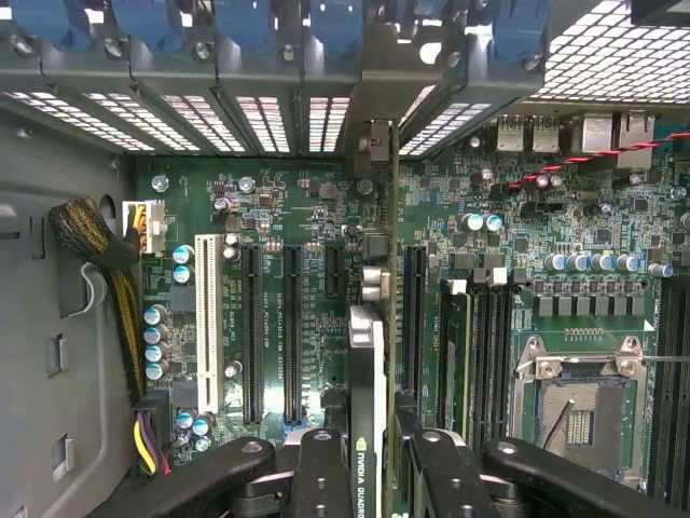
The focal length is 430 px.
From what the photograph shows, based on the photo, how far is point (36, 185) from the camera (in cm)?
14.2

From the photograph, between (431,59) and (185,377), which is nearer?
(431,59)

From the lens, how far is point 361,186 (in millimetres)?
216

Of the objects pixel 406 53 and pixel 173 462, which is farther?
pixel 173 462

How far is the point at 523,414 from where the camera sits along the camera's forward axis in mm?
231

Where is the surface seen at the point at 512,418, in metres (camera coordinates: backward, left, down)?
(-0.230, -0.092, 0.084)

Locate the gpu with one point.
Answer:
[367,368]

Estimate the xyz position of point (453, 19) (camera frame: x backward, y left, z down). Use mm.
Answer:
(-103, -27, -60)

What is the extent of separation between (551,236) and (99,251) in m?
0.212

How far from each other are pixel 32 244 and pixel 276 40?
0.353 feet

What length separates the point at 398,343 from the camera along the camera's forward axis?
0.222 m

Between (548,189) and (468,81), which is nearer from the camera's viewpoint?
(468,81)

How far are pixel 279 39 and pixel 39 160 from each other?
0.329ft

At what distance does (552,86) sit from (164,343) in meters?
0.210

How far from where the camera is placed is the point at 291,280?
21.4 cm

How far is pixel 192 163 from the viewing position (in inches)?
8.26

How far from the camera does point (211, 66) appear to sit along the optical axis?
102 mm

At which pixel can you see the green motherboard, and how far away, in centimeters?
[292, 206], 21.5 centimeters

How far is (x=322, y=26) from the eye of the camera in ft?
0.304
